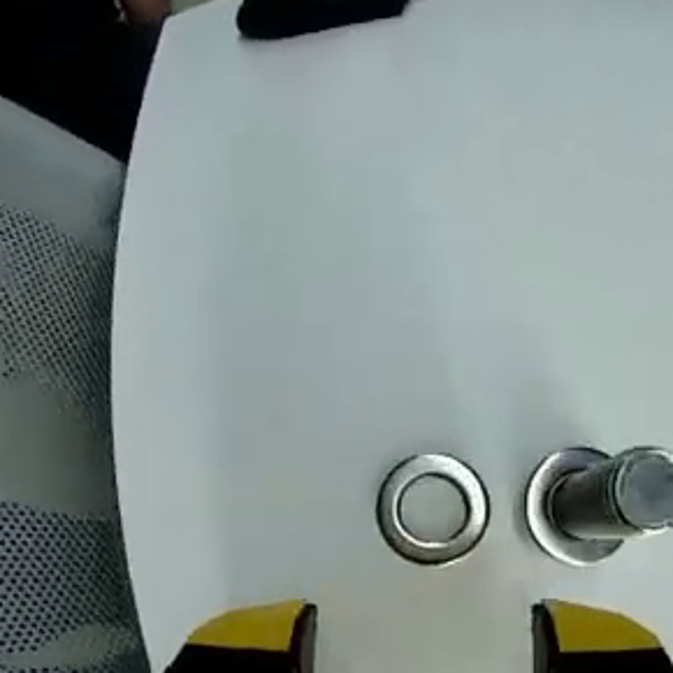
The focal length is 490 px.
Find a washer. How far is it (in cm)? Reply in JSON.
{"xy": [423, 465], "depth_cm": 16.2}
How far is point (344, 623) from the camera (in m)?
0.149
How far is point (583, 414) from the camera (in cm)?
16.4
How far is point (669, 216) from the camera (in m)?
0.186
